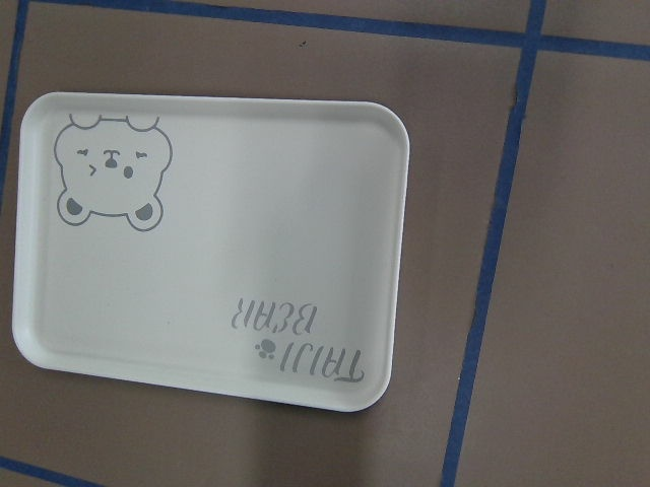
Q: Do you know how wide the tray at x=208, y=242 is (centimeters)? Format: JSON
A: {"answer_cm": 30.7}
